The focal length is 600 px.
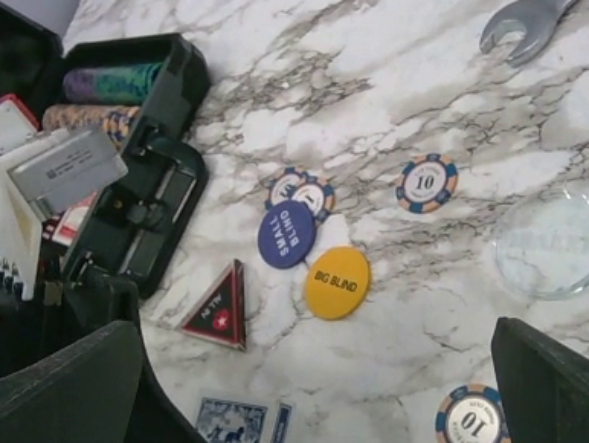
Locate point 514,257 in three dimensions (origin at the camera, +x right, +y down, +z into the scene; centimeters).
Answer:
(11.5, 1.9, 30.4)

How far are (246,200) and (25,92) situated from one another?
35.7 centimetres

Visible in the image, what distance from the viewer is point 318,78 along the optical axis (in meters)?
0.476

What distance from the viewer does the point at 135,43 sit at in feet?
1.929

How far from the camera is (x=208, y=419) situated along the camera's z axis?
0.367 metres

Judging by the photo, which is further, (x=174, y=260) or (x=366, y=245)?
(x=174, y=260)

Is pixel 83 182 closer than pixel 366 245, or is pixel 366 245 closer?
pixel 83 182

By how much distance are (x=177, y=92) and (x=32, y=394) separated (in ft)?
1.522

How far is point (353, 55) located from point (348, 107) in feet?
0.162

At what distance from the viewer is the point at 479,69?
37.8cm

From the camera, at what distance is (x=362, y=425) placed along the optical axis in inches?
12.57

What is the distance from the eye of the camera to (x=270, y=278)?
1.350 feet

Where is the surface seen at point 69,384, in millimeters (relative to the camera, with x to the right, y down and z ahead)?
(-42, 31, 114)

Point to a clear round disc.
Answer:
(551, 245)

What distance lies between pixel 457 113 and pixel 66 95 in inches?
17.87

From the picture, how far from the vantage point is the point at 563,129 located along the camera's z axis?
321 millimetres

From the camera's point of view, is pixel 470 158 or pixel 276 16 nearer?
pixel 470 158

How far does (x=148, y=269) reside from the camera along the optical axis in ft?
1.566
